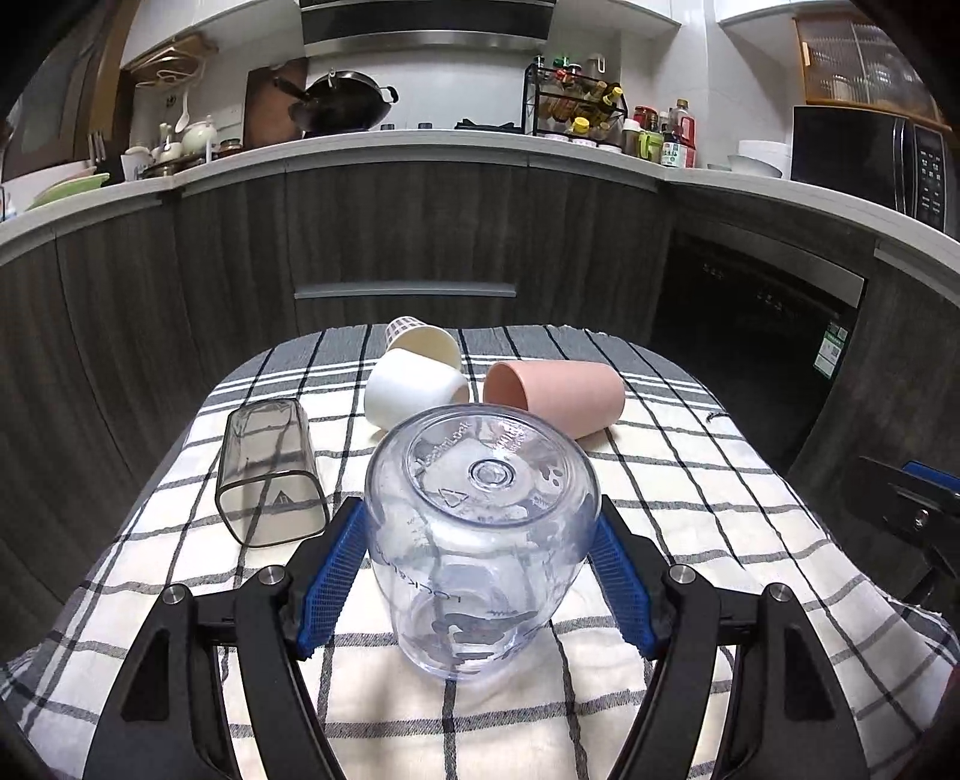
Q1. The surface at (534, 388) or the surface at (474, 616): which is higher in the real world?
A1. The surface at (474, 616)

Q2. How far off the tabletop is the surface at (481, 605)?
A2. About 10.2 cm

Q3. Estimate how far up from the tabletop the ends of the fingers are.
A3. About 8.4 cm

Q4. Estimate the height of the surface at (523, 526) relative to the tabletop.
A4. About 11.9 cm

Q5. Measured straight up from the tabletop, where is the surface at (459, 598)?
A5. About 10.4 cm

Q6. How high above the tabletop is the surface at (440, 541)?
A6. About 11.5 cm

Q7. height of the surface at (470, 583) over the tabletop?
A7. About 10.9 cm

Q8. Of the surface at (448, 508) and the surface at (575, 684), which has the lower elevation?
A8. The surface at (575, 684)

